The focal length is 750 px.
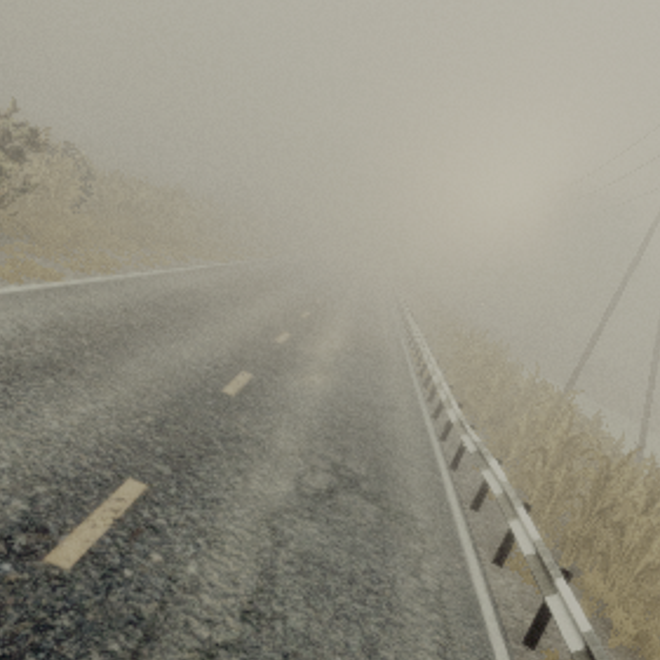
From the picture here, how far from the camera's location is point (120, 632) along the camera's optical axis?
4.68 m

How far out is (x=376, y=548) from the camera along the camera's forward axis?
7.72 metres

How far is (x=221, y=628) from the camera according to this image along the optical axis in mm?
5142

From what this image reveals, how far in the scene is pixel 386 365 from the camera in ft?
68.8

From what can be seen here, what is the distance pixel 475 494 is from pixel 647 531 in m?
3.57

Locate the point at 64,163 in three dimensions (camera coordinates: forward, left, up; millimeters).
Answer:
(20619, 6572, 4148)

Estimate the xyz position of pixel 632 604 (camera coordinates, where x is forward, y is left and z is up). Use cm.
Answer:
(895, -388, -353)

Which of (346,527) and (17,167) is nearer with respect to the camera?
(346,527)

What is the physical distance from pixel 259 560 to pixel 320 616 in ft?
2.55

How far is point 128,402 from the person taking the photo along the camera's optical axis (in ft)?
29.1

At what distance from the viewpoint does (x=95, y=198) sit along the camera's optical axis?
26.4 metres

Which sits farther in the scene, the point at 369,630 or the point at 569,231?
the point at 569,231

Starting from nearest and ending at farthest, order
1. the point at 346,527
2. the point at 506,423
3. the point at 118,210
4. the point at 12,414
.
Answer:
1. the point at 12,414
2. the point at 346,527
3. the point at 506,423
4. the point at 118,210

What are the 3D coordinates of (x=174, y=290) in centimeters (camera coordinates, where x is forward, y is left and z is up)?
(1797, 341, 84)

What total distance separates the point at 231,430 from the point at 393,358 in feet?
46.7

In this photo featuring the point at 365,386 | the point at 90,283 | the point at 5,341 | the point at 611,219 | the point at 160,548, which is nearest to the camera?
the point at 160,548

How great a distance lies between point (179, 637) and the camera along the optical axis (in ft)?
15.9

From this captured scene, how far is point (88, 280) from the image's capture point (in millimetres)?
15156

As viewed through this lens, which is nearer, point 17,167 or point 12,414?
point 12,414

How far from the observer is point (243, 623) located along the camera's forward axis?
17.4 ft
